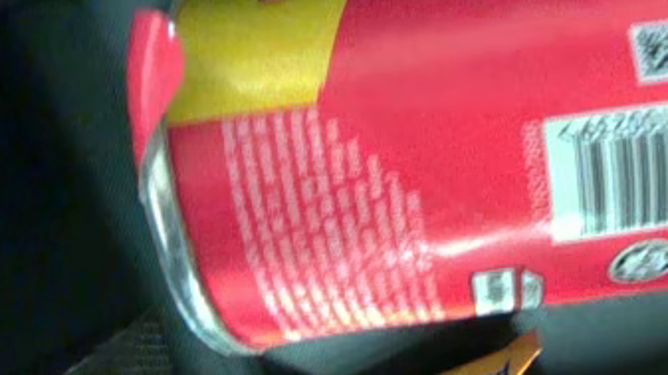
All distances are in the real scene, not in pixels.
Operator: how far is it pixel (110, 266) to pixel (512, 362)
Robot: 4.0 inches
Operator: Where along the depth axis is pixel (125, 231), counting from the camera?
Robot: 6.8 inches
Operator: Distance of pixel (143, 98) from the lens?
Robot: 3.4 inches
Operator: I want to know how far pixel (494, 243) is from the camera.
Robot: 3.4 inches
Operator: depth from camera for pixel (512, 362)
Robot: 5.8 inches
